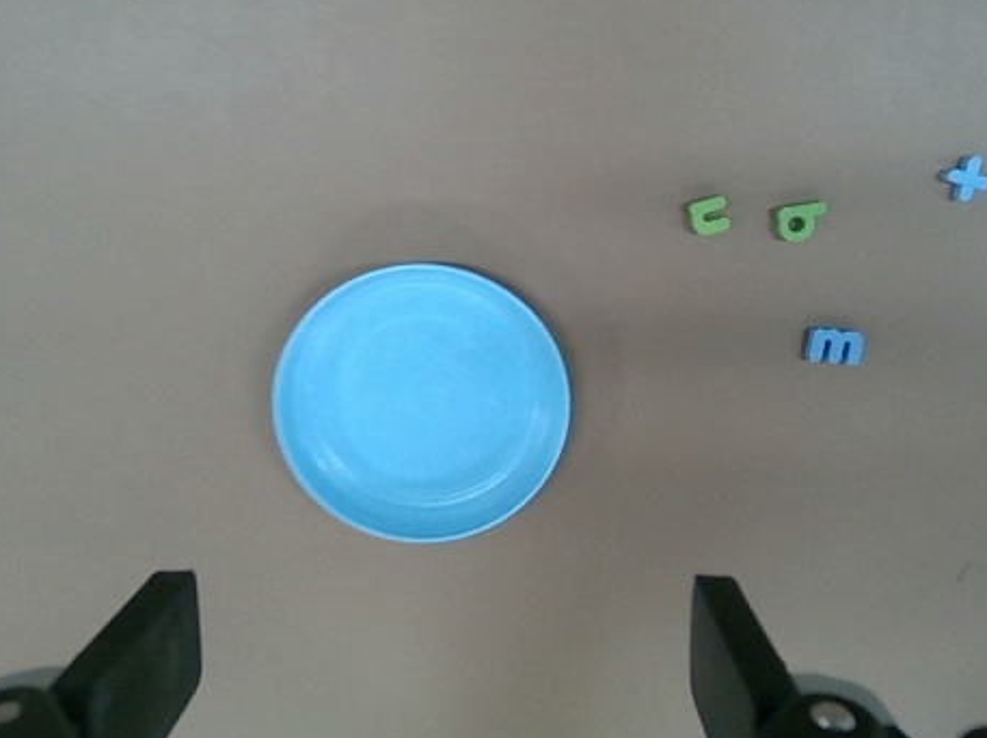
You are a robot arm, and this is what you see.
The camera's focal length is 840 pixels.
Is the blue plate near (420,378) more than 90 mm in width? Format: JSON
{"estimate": true}
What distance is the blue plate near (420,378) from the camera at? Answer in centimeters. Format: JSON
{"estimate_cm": 58.3}
